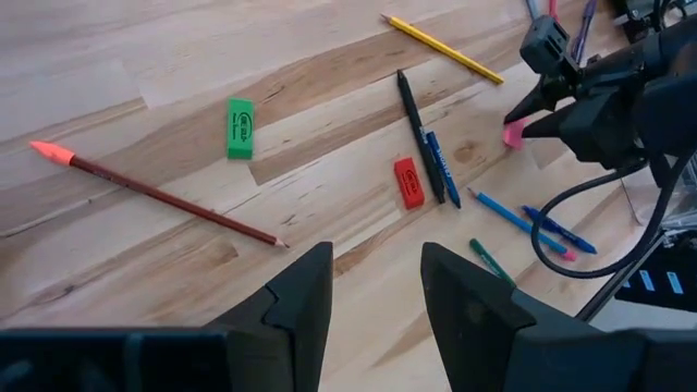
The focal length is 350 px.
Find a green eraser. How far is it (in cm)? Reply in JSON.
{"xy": [241, 107], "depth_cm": 29.1}
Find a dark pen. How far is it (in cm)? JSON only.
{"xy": [407, 98], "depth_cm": 35.9}
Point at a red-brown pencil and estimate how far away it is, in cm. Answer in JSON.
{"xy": [59, 154], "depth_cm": 23.7}
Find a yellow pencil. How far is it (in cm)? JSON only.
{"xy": [403, 26], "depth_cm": 36.7}
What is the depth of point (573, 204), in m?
0.455
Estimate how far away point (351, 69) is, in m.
0.341
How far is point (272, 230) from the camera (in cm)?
29.6
